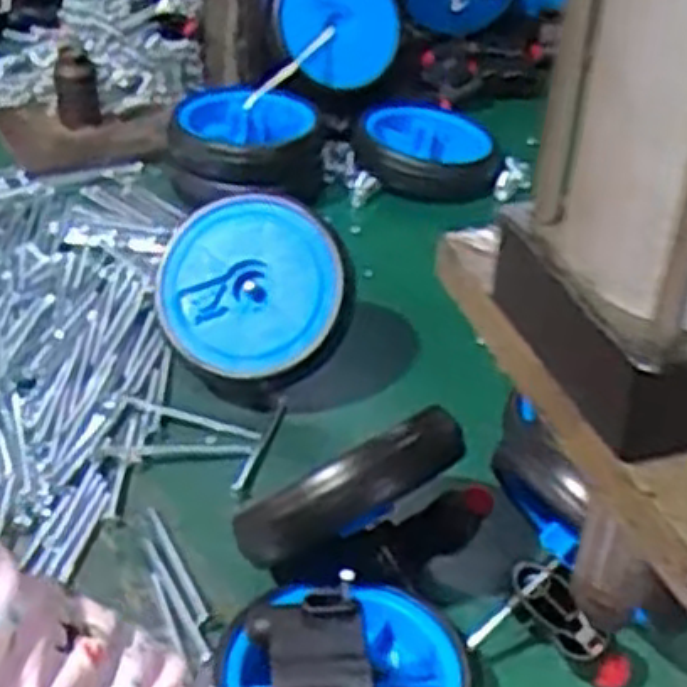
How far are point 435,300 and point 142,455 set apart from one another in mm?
295

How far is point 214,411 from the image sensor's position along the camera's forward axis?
76.9cm

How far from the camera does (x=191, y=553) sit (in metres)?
0.66

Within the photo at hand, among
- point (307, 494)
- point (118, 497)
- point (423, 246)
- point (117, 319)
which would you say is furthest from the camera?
point (423, 246)

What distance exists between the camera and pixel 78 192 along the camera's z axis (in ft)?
3.28

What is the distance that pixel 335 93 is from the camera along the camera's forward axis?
1.10 meters

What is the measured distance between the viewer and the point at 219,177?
97.1 centimetres

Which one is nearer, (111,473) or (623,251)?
(623,251)

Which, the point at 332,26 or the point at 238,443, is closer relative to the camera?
the point at 238,443

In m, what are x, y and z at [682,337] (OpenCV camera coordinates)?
(0.075, -0.001, 0.247)

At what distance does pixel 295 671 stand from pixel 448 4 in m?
0.89

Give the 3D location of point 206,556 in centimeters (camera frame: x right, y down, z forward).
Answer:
(-8.0, 12.4, 65.8)

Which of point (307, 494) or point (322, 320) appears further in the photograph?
point (322, 320)

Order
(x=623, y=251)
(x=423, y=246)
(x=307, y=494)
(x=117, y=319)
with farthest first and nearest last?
(x=423, y=246), (x=117, y=319), (x=307, y=494), (x=623, y=251)

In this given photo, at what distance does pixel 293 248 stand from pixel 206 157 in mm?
252

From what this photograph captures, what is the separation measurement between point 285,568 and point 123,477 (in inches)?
5.66

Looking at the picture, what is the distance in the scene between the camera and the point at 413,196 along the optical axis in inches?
39.81

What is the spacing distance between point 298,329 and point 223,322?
0.182 feet

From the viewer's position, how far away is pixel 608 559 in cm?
32.7

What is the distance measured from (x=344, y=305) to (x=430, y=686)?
28.1 centimetres

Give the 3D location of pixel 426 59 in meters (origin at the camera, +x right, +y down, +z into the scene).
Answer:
(0.087, -0.294, 1.185)

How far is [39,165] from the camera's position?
1043mm

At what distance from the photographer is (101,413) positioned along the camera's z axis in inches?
30.01
